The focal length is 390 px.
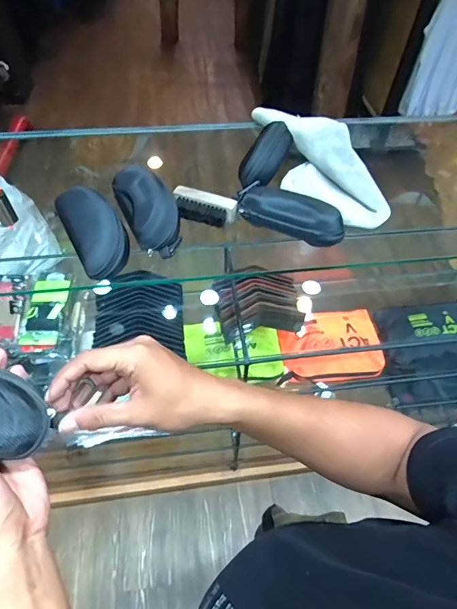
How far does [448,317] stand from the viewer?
1.191 metres

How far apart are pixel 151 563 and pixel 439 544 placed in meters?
1.291

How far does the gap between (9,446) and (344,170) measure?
592mm

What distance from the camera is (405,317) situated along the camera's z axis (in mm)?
1170

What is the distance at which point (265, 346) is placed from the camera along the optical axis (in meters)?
1.126

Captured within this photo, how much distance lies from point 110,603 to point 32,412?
126.3 cm

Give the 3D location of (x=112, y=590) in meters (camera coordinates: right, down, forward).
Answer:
(-0.369, 0.911, 1.241)

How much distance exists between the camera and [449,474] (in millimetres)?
330

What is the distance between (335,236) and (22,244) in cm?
169.5

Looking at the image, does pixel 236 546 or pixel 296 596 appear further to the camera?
pixel 236 546

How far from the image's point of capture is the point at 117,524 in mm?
1364

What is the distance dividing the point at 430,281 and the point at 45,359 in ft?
4.069

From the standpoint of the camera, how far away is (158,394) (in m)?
0.325

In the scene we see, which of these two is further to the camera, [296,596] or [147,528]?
[147,528]

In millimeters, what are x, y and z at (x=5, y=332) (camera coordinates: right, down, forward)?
(-520, 66, 906)

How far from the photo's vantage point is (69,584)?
1.264m

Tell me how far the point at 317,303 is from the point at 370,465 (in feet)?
5.578

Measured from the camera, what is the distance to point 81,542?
132.7cm

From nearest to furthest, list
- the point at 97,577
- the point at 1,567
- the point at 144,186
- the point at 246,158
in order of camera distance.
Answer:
1. the point at 1,567
2. the point at 144,186
3. the point at 246,158
4. the point at 97,577

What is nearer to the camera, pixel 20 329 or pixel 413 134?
pixel 20 329

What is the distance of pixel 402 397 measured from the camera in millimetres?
1393

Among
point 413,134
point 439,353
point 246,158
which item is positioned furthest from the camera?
point 413,134

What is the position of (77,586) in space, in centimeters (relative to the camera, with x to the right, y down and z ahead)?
(-48.2, 90.4, 124.6)
